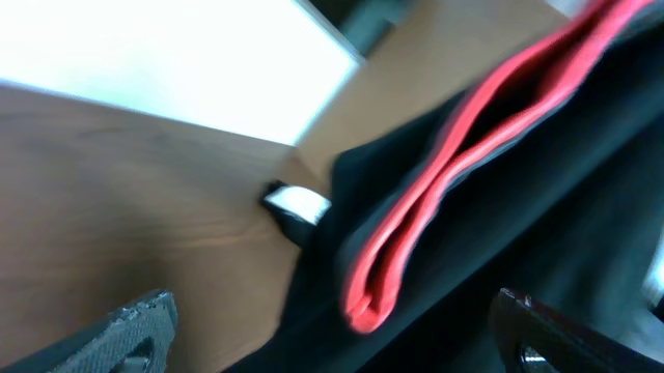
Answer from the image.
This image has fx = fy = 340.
<question>Please compute the straight-line distance between point column 20, row 164 and point column 397, row 27. Give it in centimetres. A rough figure will do. Don't use digits.</question>
<answer>Ninety-five centimetres.</answer>
<question>Is the gap between the camera and point column 228, row 356 smaller than 70 centimetres? Reply YES or NO.</question>
<answer>YES.</answer>
<question>Tell me the distance from the viewpoint to point column 565, row 324. Give it in centimetres. A rough figure will do. Don't use digits.</question>
<answer>Seven centimetres.</answer>
